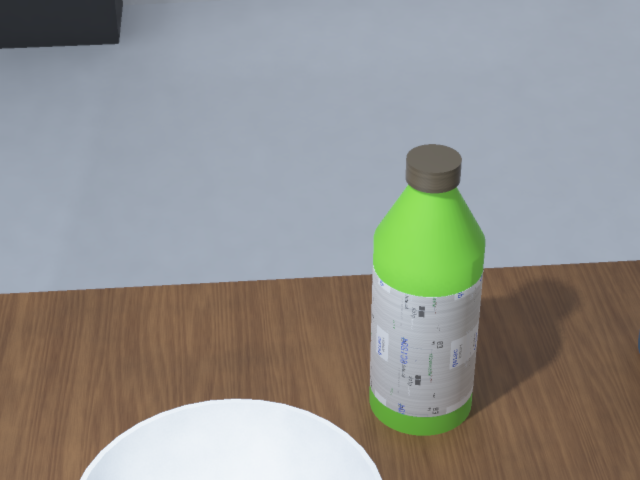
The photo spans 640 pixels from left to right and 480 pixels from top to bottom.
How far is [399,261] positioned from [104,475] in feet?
0.645

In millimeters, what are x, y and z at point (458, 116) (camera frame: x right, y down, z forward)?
(306, -273, 2833)

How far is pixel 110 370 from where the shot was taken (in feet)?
2.675

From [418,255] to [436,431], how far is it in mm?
127

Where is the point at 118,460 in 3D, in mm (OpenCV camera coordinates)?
(-110, 120, 696)

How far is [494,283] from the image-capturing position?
0.890 metres

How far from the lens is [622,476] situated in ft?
2.420

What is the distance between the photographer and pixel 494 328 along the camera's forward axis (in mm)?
849

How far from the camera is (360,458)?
68.7 centimetres

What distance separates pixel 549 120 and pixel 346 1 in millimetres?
764

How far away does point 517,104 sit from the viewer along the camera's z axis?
9.440ft

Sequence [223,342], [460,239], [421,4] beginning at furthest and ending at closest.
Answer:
[421,4] > [223,342] > [460,239]

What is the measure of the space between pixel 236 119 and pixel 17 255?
0.642 m

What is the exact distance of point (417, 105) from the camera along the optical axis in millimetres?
2874

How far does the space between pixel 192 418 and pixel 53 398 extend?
0.120 m

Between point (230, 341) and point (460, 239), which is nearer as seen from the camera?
point (460, 239)

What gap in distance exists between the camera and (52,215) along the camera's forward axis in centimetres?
251.4

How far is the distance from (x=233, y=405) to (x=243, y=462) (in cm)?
3.3

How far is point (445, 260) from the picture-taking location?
0.696 metres

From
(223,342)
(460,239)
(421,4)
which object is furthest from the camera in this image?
(421,4)

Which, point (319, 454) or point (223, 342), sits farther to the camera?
point (223, 342)

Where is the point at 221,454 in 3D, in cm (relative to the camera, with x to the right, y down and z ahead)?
(-5.6, 12.1, 72.4)
